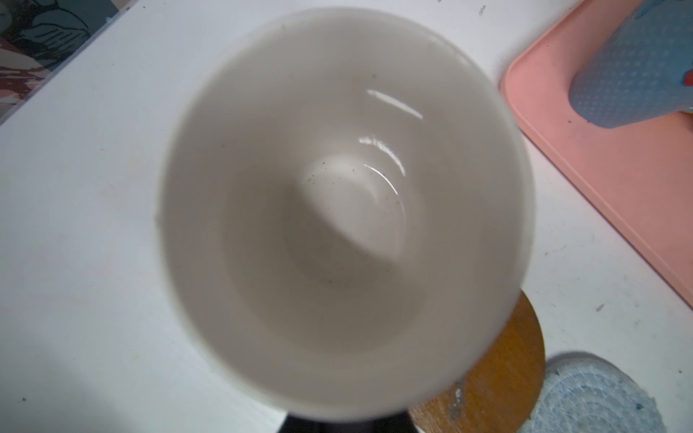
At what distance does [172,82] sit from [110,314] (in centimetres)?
16.4

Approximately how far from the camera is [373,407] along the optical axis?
61mm

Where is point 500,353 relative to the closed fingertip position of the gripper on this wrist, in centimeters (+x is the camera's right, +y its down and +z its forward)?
(10.3, 3.7, 6.6)

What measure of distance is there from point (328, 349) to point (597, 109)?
0.263 metres

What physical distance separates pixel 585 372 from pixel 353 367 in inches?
7.60

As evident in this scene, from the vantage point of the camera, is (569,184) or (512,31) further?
(512,31)

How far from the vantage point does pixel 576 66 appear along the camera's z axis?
0.218 metres

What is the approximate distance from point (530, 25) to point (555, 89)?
6.5 centimetres

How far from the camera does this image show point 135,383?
0.504 feet

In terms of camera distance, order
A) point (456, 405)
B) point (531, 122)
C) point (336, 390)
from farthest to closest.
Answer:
point (531, 122) → point (456, 405) → point (336, 390)

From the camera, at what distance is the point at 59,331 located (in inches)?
6.15

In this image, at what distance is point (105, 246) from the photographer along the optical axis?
0.168m

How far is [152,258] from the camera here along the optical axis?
168 millimetres

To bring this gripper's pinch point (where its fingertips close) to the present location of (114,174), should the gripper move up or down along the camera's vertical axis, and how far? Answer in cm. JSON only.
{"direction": "up", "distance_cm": 7.6}

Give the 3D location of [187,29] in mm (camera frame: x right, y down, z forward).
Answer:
(-132, -142, 204)

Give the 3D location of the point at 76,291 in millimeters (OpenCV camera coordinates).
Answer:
(-178, 50, 161)

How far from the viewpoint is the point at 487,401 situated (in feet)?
0.507

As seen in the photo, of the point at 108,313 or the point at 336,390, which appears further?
the point at 108,313

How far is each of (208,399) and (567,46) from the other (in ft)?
1.277

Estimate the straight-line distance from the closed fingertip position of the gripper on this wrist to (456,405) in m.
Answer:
0.111

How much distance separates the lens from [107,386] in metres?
0.152

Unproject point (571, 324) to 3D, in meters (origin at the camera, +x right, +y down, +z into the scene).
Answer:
(0.166, 0.078, 0.178)

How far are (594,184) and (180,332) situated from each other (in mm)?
328

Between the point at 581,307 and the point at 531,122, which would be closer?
the point at 581,307

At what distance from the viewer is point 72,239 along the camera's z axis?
0.549ft

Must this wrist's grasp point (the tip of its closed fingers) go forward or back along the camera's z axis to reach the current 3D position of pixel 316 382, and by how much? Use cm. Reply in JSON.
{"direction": "back", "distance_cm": 3.2}

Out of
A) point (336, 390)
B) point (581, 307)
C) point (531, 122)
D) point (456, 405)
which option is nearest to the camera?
point (336, 390)
